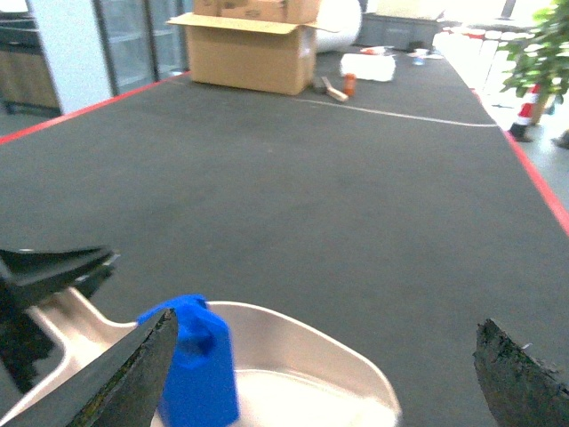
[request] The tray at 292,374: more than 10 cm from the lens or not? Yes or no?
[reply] Yes
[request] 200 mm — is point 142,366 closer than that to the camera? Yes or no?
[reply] Yes
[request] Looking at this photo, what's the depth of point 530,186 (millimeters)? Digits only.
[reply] 848
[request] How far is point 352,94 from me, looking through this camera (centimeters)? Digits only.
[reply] 142.8
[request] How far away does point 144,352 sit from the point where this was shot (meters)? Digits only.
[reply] 0.081
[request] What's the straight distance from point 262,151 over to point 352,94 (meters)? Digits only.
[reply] 0.690
